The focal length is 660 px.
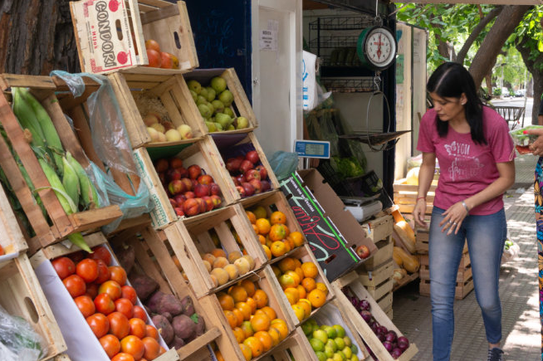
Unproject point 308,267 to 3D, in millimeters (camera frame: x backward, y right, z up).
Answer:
(-4132, 231, -545)

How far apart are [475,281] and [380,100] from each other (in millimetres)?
3873

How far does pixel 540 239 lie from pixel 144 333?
2.20 metres

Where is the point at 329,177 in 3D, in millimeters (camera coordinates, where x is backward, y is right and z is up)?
(-6071, 531, 31)

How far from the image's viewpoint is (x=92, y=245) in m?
2.90

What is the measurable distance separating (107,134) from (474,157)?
2071 millimetres

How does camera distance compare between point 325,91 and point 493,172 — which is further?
point 325,91

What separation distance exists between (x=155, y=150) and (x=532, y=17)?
22.7 feet

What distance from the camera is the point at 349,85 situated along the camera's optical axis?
7.44 m

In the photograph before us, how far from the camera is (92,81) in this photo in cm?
314

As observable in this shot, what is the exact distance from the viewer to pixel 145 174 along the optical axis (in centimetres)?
322

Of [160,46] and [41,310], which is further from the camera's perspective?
[160,46]

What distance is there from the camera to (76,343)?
106 inches

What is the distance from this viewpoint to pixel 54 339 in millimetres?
2487

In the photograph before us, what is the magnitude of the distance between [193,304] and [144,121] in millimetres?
1043

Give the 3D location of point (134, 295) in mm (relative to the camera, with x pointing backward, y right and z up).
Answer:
(-2952, -616, -517)

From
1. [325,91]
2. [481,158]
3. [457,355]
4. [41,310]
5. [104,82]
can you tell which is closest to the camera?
[41,310]

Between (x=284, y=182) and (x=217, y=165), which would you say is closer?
(x=217, y=165)

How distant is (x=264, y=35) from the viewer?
493 cm

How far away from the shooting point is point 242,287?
12.0ft

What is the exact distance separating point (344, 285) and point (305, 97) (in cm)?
174

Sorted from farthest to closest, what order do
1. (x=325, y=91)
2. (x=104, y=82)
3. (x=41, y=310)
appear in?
(x=325, y=91) > (x=104, y=82) > (x=41, y=310)

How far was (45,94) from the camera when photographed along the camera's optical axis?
119 inches
